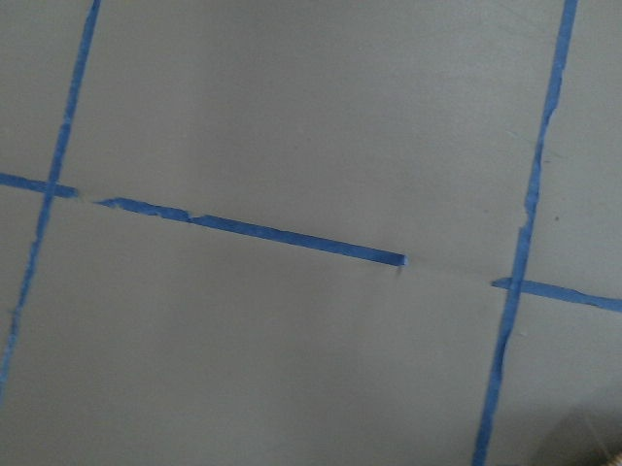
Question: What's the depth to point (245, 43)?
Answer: 0.382 m

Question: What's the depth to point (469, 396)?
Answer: 0.348 m

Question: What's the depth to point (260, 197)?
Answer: 0.372 m

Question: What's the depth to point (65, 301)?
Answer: 0.379 m

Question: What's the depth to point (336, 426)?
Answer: 0.355 m

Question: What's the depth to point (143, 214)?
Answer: 0.379 m

